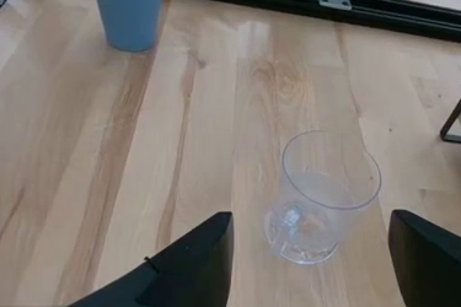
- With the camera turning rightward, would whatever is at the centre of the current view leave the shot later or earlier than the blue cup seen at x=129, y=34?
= later
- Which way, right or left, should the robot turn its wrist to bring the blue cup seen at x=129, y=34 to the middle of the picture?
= left
